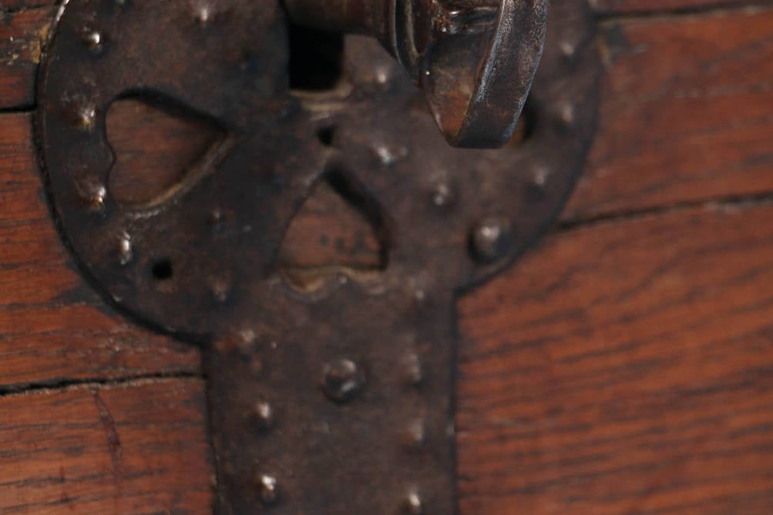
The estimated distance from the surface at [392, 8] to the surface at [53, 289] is 0.071 m.
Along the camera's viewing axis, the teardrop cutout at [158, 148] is 0.335 m out.
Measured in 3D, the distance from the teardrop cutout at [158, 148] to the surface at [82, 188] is 0.014 m.
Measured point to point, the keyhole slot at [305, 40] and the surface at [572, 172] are 0.048 m apart.
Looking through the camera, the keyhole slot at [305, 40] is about 0.348 m away.
